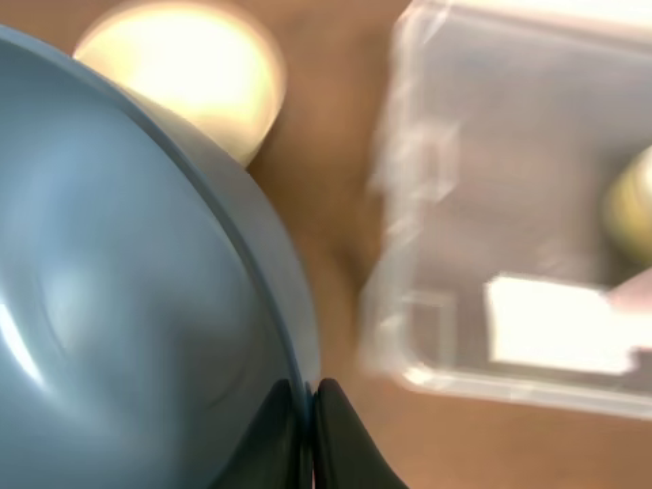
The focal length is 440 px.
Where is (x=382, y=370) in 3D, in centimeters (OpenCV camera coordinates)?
(4.5, 10.2, 36.2)

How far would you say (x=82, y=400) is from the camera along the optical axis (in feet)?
0.480

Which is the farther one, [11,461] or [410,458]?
[410,458]

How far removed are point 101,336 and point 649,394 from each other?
446 mm

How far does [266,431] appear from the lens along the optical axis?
0.229 ft

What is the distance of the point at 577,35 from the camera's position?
21.44 inches

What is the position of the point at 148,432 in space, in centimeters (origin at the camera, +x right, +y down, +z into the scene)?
(-6.0, 6.4, 14.6)

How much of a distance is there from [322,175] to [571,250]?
247 millimetres

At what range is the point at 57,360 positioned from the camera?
146 mm

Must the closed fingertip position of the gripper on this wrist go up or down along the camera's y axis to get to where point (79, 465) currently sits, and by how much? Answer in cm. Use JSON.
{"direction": "down", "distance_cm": 3.9}

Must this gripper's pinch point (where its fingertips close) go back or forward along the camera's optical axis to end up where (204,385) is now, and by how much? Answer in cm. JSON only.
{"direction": "forward", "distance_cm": 4.7}

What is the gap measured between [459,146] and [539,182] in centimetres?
8.8

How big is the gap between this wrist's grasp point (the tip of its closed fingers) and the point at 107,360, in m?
0.086

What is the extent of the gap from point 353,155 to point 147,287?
12.60 inches

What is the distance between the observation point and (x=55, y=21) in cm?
43.1

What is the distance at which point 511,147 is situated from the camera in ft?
1.526

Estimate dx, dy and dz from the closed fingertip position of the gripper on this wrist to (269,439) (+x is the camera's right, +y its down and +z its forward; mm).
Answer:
(-2, -4, -28)

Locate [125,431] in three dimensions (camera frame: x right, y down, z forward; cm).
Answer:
(-6.9, 6.4, 14.6)

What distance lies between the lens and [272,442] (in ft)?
0.217

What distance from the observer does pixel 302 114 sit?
441 mm

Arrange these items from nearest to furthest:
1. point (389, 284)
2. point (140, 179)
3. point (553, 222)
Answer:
point (140, 179), point (389, 284), point (553, 222)

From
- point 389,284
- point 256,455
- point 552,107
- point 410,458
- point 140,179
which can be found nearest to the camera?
point 256,455

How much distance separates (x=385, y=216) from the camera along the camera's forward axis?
0.414 m

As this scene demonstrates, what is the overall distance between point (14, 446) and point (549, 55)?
0.602 meters

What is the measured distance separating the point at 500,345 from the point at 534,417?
6.2 centimetres

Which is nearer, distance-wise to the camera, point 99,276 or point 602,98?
point 99,276

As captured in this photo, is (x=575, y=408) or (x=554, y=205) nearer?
(x=575, y=408)
